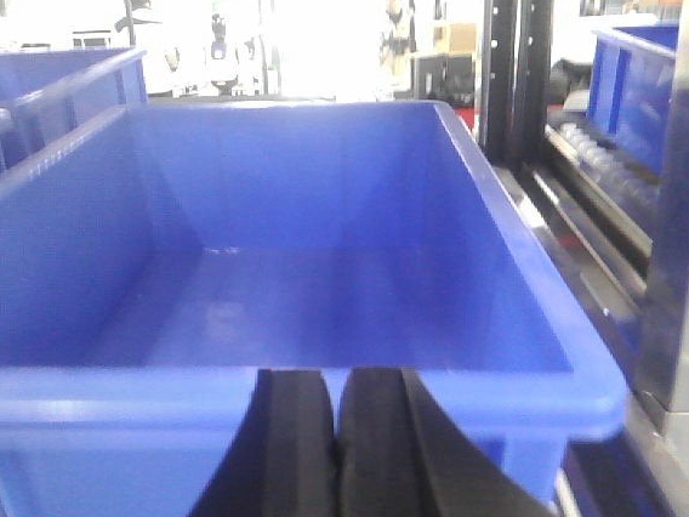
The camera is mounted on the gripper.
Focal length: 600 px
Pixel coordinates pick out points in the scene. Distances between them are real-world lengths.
Question: Give an estimate of the distance between the point at (613, 129) and the point at (421, 181). Spell it out.
Answer: Sixty centimetres.

Question: Give an estimate of the distance between the point at (544, 147) and the point at (582, 219). Spell it out.
Answer: Twenty-six centimetres.

Question: Give an estimate of the distance between the point at (421, 358) and the point at (592, 231). Spell it out.
Answer: Forty centimetres.

Question: At what distance from the camera does the point at (582, 219) appear? Spell it out.
Answer: Eighty-two centimetres.

Question: Say the depth of the point at (544, 147). Spell it out.
Answer: One hundred four centimetres.

Question: Which of these two is further from the camera: the point at (421, 358), the point at (324, 488)?
Answer: The point at (421, 358).

